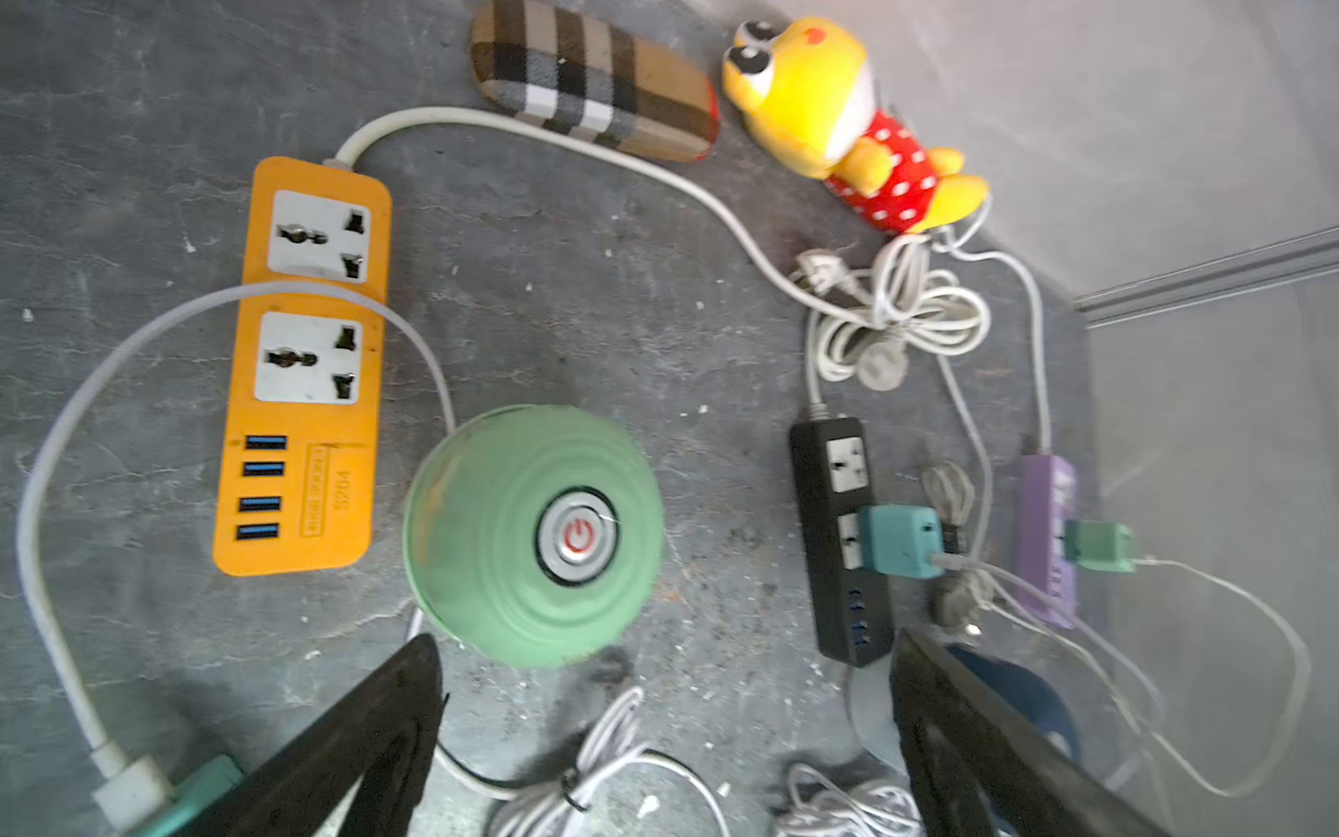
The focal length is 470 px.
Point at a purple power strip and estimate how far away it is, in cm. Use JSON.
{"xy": [1043, 472], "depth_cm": 49.0}
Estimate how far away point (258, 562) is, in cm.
17.6
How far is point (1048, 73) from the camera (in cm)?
41.8
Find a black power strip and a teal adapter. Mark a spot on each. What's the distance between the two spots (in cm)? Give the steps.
Black power strip: at (848, 591), depth ≈ 32.2 cm
Teal adapter: at (899, 530), depth ≈ 30.3 cm
Difference across the image ≈ 5.1 cm
Depth difference = 32.2 - 30.3 = 1.9 cm
Distance = √(difference across the image² + depth difference²) = √(5.1² + 1.9²) = 5.4 cm
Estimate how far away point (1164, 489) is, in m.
0.60
